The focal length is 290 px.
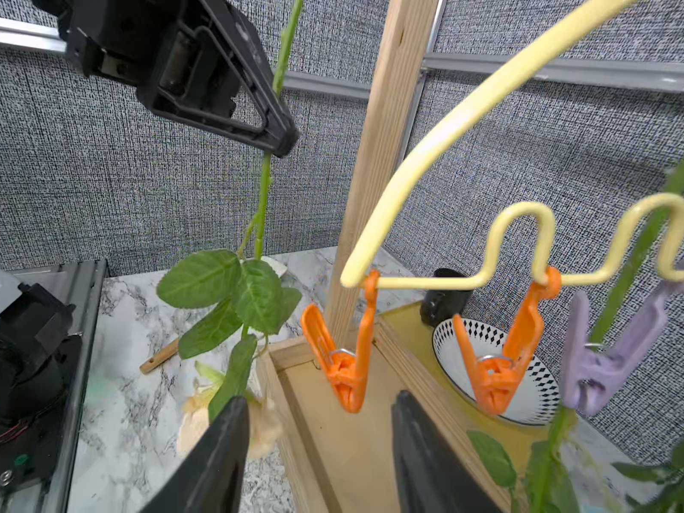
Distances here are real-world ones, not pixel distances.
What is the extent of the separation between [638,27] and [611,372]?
0.580 m

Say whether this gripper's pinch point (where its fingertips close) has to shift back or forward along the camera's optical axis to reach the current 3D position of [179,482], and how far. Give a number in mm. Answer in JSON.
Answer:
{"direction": "back", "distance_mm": 34}

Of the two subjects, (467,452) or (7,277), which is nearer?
(7,277)

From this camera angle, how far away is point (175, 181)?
1.979 feet

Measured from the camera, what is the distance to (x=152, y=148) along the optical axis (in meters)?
0.551

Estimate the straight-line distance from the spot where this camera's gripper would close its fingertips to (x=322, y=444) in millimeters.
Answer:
348

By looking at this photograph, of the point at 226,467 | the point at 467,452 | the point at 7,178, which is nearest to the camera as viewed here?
the point at 226,467

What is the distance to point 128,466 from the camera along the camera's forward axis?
12.76 inches

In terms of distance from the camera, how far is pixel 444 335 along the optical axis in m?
0.582

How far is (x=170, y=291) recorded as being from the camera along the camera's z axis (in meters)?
0.154

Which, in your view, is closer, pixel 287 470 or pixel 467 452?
pixel 287 470

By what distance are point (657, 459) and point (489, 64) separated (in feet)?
2.187

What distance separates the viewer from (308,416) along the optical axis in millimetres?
417

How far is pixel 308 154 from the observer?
2.397ft

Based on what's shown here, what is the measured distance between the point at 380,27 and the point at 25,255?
0.888 meters

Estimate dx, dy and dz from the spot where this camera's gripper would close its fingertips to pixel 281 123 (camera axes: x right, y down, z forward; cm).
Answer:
(-2.6, -11.5, 5.4)

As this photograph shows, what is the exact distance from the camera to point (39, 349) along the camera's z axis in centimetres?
28.9

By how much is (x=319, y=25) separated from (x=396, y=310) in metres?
0.591

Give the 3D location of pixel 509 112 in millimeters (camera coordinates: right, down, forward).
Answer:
(338, -274, 608)

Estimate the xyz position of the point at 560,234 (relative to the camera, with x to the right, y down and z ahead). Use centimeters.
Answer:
(40.2, -3.8, 56.7)

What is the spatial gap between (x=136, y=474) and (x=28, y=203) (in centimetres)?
51.1

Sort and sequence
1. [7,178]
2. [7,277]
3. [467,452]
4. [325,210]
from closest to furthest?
[7,277] → [467,452] → [7,178] → [325,210]

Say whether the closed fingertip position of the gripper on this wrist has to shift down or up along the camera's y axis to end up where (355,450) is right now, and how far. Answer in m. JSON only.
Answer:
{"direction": "down", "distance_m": 0.195}

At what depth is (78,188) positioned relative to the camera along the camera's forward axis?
20.42 inches

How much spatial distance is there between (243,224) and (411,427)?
720 millimetres

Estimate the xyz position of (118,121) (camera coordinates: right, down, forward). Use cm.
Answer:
(-42.4, -23.8, 50.3)

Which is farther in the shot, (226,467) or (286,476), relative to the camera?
(286,476)
